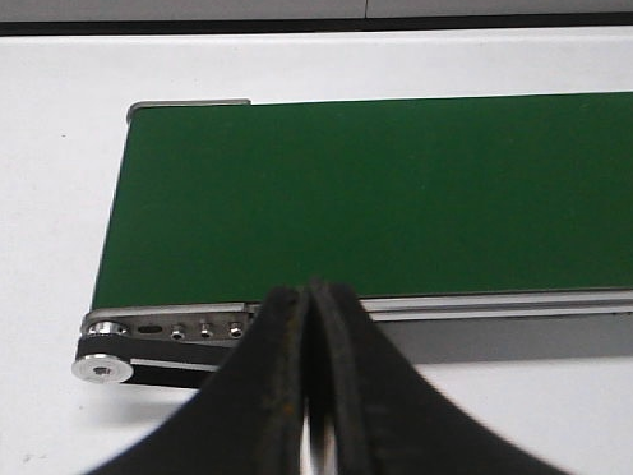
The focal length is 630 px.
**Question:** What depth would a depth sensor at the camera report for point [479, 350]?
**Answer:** ~37.8 centimeters

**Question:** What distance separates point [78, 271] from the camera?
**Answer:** ~40.6 centimeters

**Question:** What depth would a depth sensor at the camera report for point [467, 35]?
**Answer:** ~57.2 centimeters

